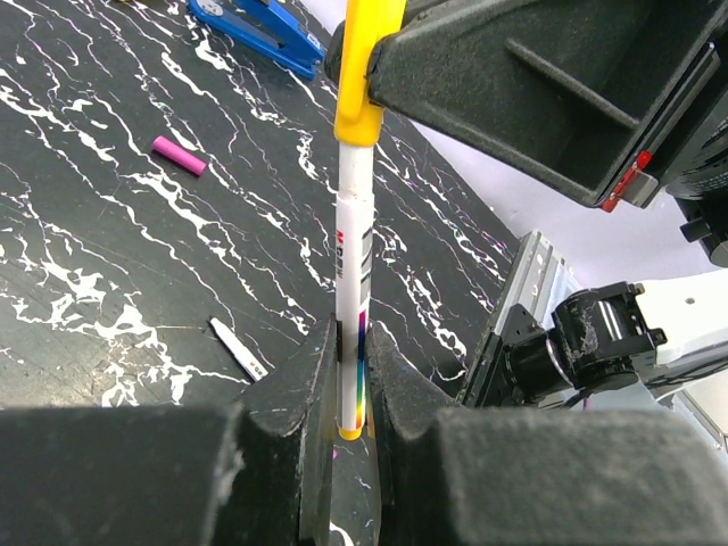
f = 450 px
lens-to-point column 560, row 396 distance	0.47 m
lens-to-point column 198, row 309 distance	0.31 m
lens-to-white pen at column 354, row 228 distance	0.12 m
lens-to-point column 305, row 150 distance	0.47 m
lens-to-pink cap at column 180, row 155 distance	0.36 m
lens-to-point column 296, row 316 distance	0.36 m
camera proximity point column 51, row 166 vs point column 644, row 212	point column 51, row 166
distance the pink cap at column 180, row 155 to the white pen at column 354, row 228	0.29 m
